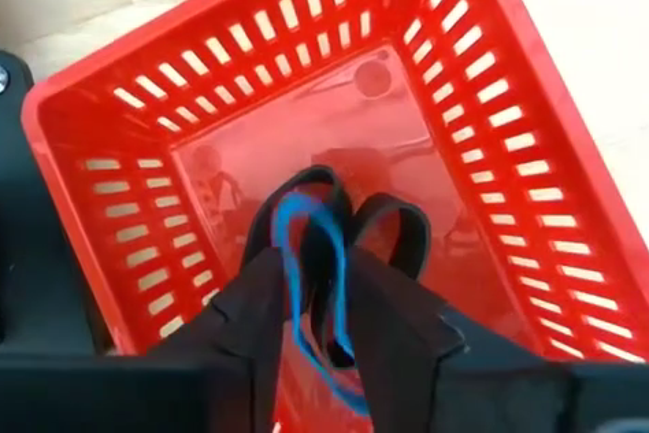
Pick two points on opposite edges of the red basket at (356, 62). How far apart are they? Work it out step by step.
Actual size: about 12.8 cm
Edges: (28, 140), (595, 151)
Size in the image = sqrt((595 - 28)^2 + (151 - 140)^2) = 567 px
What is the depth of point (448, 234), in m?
0.148
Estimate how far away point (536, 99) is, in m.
0.095
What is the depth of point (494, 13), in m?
0.094
